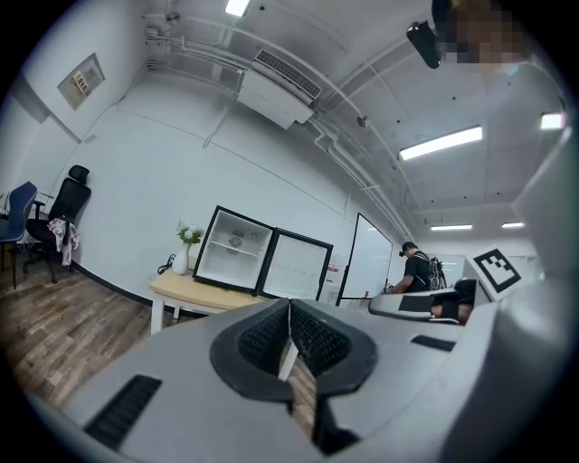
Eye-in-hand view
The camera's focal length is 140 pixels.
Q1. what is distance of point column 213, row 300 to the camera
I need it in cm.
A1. 56.4 centimeters.

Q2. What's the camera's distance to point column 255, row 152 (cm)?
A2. 172.4 centimeters.

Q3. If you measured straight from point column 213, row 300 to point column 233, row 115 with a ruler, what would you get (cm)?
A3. 229.8 centimeters.

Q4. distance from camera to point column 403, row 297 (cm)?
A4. 11.4 centimeters.

